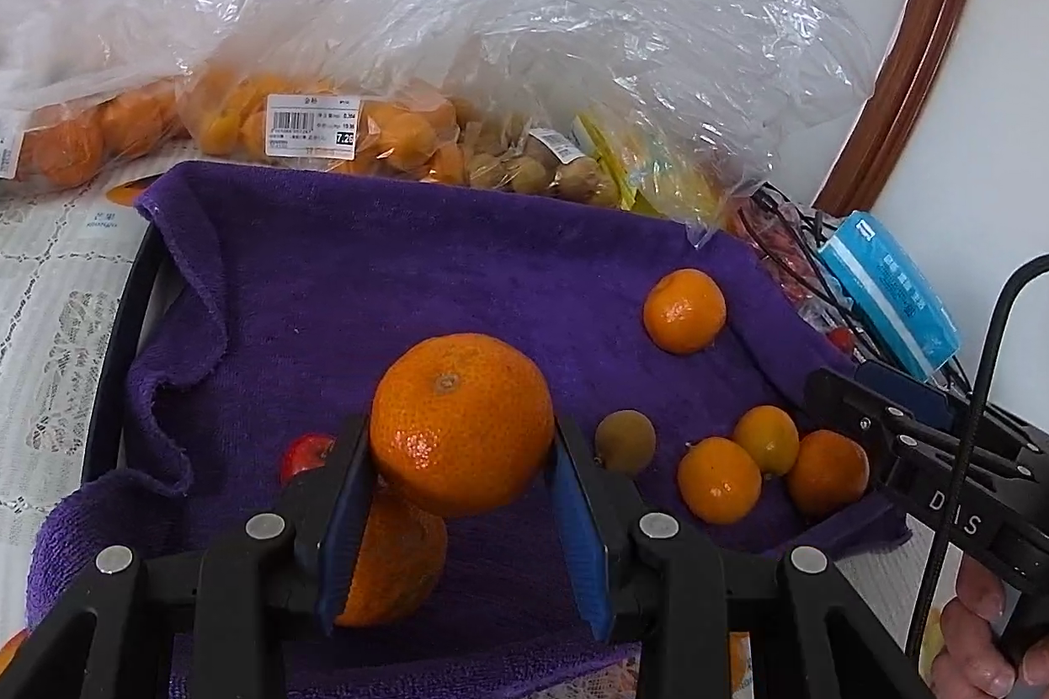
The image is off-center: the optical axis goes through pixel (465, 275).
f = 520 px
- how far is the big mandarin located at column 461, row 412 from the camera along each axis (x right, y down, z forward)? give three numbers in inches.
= (0.0, 0.9, 4.0)
